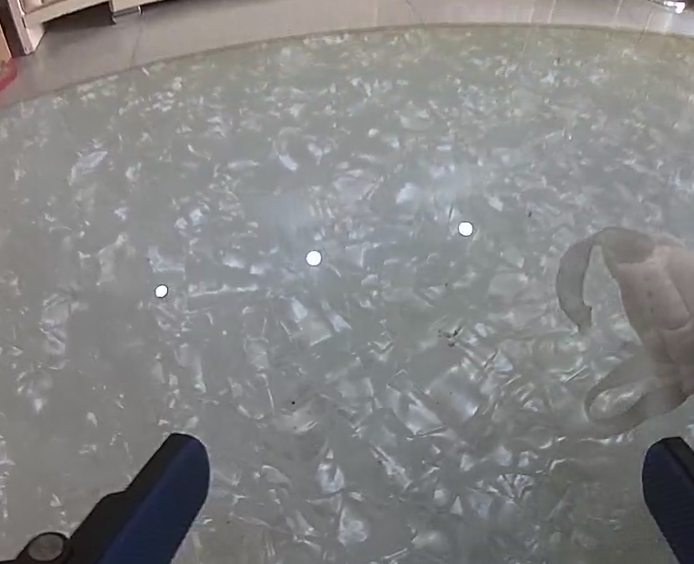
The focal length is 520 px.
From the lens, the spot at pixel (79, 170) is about 31.0 centimeters away.
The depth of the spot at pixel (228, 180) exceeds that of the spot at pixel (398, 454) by 9.1 centimeters.
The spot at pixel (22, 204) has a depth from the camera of 29.5 centimeters.
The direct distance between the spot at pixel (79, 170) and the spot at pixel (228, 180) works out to 11.3 centimeters.
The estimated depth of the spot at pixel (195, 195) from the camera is 29.3 centimeters.
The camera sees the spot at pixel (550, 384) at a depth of 22.1 centimeters.
